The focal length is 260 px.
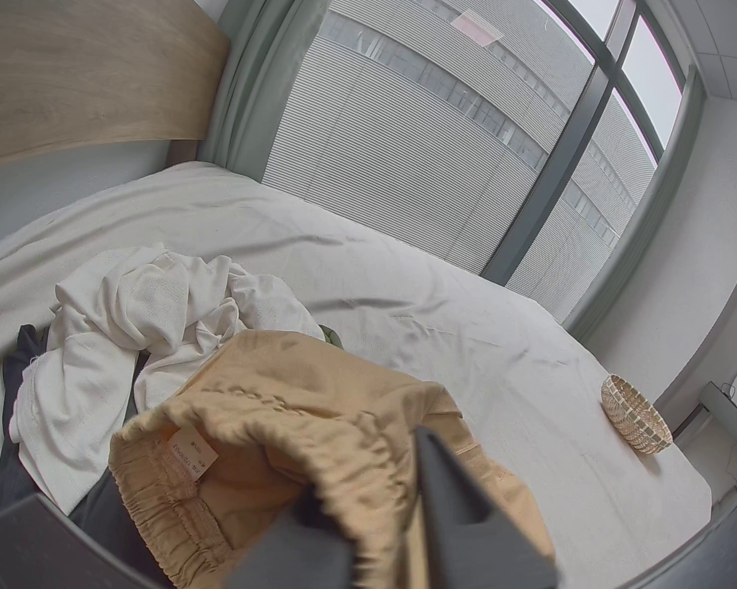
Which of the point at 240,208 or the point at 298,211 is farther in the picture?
the point at 298,211

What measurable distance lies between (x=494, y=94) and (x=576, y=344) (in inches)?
52.56

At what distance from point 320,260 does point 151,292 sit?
15.63 inches

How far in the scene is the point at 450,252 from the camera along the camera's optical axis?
1414 mm

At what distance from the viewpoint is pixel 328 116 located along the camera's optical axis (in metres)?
0.992

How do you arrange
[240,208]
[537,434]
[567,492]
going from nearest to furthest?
[567,492] < [537,434] < [240,208]

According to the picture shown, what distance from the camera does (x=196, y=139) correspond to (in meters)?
0.755

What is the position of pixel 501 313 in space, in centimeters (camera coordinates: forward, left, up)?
(85.0, -47.4, -7.0)

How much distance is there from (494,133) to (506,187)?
0.304 meters

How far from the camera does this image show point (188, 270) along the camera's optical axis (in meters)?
0.213

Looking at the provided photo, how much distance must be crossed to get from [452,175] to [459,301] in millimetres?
785

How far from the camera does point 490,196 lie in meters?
1.280

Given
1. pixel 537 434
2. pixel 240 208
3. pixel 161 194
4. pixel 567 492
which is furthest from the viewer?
pixel 240 208

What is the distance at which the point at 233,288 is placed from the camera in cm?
25.1

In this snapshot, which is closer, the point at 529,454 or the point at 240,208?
the point at 529,454

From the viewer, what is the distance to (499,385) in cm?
42.6

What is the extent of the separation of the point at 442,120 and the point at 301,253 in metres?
1.022

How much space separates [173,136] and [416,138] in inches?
38.77

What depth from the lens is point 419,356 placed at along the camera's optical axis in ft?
1.346

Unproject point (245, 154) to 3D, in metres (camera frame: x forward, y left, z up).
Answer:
(0.877, 0.481, 0.538)

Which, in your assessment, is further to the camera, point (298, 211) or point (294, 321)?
point (298, 211)

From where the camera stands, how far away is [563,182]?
1.131 metres

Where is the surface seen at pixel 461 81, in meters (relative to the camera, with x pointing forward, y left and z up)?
(0.964, -0.428, 1.021)
